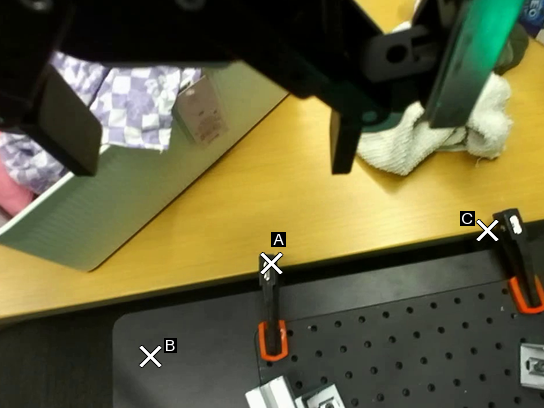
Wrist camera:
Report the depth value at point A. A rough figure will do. Depth: 43cm.
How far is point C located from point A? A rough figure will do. They're about 25cm apart.
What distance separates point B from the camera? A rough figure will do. 45cm from the camera.
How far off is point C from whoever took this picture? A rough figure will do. Roughly 47cm from the viewpoint.
